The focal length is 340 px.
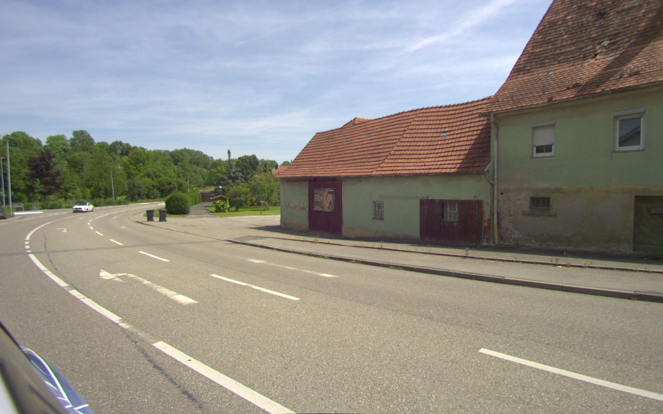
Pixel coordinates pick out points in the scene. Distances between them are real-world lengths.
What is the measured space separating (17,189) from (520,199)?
79926 millimetres

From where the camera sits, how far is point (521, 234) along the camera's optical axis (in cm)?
1284

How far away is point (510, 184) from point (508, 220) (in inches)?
53.9

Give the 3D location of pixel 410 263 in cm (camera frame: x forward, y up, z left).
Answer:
(908, -148, -222)

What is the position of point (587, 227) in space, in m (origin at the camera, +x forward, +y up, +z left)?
(11.19, -0.68, -8.47)

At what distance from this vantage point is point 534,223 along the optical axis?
12.4 metres

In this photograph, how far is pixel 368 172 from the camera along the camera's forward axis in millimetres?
18905

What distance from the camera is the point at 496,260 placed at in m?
8.47

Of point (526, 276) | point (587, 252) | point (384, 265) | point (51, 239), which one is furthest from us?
point (51, 239)

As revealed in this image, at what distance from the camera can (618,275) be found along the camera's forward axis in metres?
6.70

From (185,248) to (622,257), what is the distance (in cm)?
1520

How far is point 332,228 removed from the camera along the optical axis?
21834 mm

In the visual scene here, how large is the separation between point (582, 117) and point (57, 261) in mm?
17366

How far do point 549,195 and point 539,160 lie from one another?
1.23 metres

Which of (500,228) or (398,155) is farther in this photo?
(398,155)

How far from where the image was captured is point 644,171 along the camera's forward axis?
397 inches

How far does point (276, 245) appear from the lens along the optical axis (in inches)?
556

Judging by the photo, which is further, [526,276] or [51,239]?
[51,239]

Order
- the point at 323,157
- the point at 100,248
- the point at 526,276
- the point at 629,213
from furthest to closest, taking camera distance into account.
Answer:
the point at 323,157 > the point at 100,248 > the point at 629,213 > the point at 526,276

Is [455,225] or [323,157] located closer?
[455,225]

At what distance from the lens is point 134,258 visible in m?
11.3

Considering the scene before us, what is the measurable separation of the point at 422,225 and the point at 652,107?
861cm

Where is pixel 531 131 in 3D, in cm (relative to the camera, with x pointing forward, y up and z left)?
(1250, 262, -743)
